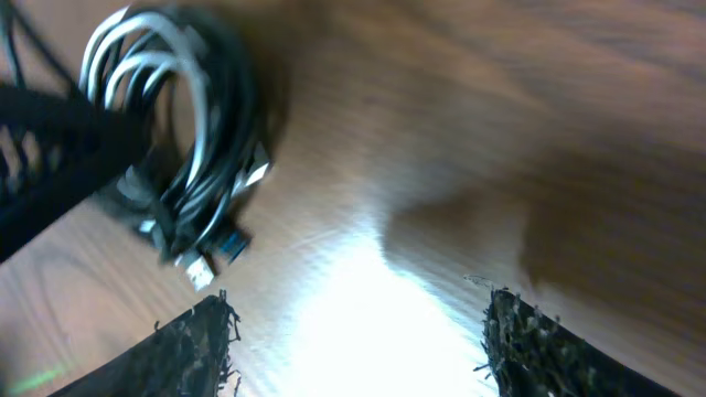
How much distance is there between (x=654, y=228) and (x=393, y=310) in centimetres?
8.3

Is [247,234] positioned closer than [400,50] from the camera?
No

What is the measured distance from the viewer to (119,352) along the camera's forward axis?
0.710 ft

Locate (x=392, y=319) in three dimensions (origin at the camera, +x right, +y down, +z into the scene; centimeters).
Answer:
(1.6, 4.5, 13.3)

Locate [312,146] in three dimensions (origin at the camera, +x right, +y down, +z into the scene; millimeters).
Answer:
(-15, -21, 147)

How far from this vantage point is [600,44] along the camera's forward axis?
101mm

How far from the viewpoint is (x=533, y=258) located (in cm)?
11.1

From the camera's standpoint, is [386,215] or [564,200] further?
[386,215]

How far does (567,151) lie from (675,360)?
6.2 centimetres

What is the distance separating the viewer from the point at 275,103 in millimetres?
156

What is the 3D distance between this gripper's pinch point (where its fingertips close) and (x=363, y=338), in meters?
0.049

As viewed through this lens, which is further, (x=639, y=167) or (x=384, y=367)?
(x=384, y=367)

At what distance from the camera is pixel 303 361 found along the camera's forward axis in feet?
0.498

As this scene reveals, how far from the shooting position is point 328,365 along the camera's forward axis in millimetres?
146

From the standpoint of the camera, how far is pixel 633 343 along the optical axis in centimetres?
9.9

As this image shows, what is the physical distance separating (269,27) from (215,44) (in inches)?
0.97

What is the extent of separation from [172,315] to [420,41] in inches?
7.17

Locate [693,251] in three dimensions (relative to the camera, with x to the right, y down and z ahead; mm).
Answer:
(90, 14, 93)

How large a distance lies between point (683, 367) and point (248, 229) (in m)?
0.155

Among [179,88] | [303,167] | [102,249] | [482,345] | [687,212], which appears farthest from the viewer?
[102,249]

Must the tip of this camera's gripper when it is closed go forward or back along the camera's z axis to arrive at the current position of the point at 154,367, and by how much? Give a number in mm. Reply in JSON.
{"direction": "back", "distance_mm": 31}

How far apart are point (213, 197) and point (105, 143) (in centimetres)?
6.4

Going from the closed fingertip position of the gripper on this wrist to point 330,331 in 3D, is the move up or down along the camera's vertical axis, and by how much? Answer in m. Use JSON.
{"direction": "down", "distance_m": 0.020}

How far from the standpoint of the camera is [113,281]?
0.715ft

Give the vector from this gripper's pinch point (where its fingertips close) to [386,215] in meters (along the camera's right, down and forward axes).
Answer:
(0.014, -0.028, 0.038)

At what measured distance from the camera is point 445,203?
12.3 centimetres

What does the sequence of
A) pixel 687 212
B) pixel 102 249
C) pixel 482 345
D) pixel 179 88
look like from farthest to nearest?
pixel 102 249 → pixel 179 88 → pixel 482 345 → pixel 687 212
